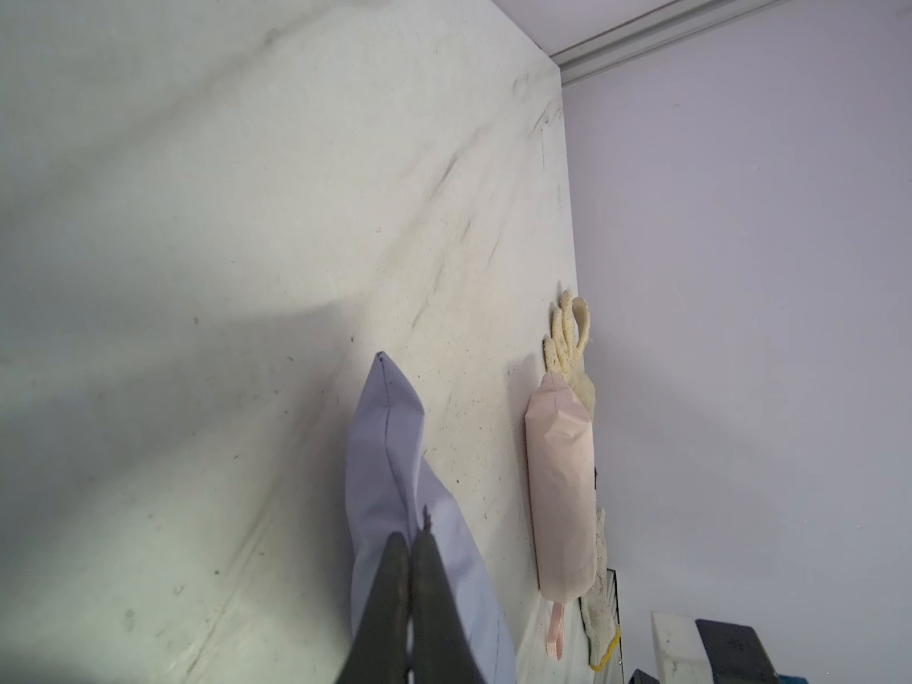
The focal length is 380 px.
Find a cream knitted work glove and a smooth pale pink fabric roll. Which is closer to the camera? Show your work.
Cream knitted work glove: at (562, 347), depth ≈ 39.8 cm
Smooth pale pink fabric roll: at (558, 421), depth ≈ 27.9 cm
Compare the depths: 27.9 < 39.8
Closer: smooth pale pink fabric roll
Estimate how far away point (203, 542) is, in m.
0.107
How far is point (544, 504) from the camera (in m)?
0.311
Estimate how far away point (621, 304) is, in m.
0.532
